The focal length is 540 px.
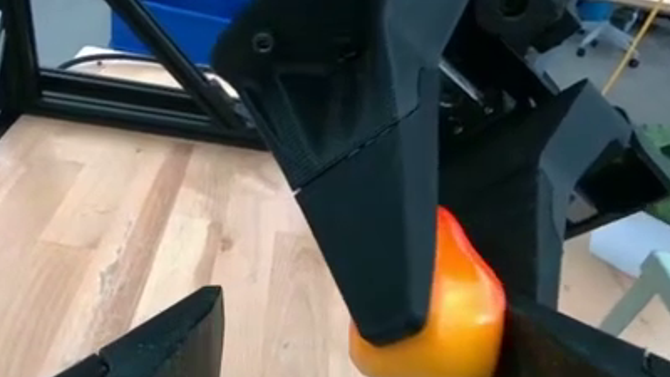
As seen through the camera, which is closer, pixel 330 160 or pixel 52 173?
pixel 330 160

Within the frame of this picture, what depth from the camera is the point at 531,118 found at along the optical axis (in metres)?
0.16

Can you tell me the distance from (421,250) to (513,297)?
0.02 m

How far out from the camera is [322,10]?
0.11m

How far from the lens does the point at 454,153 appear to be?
0.16 metres

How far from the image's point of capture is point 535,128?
155 mm

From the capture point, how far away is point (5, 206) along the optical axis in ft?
1.42

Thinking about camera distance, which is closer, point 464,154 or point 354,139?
point 354,139

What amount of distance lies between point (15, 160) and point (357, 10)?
0.48m

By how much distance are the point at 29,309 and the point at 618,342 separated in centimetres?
38.2

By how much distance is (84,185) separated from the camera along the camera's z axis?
477mm

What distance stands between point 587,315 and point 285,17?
476 millimetres

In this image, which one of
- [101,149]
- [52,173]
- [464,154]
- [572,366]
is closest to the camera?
[572,366]

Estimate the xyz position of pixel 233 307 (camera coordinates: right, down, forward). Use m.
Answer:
(-0.078, 0.091, 0.406)

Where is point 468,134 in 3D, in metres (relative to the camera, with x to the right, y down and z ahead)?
(0.039, -0.016, 0.166)

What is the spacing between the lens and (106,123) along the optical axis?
0.56m

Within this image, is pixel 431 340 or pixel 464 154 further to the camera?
pixel 464 154

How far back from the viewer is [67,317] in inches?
14.24

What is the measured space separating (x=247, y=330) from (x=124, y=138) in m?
0.27

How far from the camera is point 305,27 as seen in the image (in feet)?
0.37

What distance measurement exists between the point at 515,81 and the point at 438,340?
96 mm

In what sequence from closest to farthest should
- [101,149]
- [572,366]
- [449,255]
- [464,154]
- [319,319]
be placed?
1. [572,366]
2. [449,255]
3. [464,154]
4. [319,319]
5. [101,149]

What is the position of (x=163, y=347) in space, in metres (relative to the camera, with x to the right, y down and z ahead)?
(-0.024, 0.022, 0.074)
